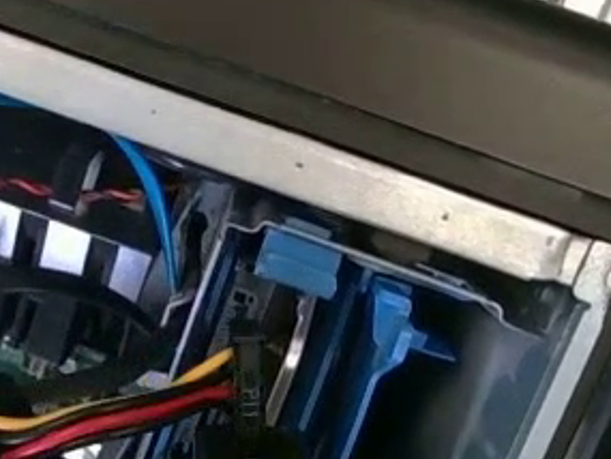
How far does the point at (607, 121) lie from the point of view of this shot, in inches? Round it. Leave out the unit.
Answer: 6
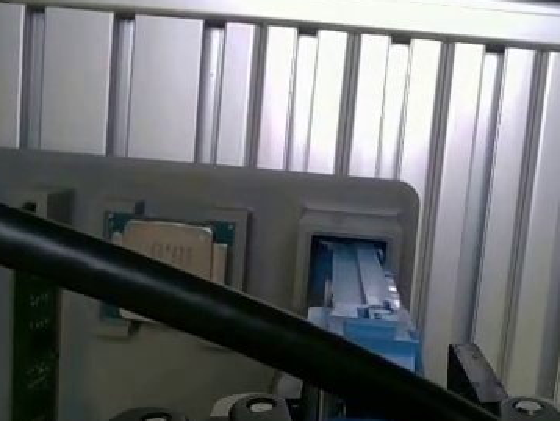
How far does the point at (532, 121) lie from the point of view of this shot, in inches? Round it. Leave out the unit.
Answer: 10
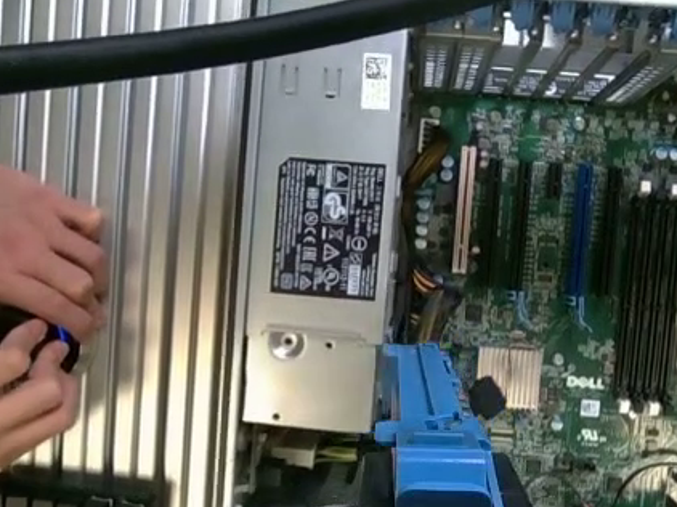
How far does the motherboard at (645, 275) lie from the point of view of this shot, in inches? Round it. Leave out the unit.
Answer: 17
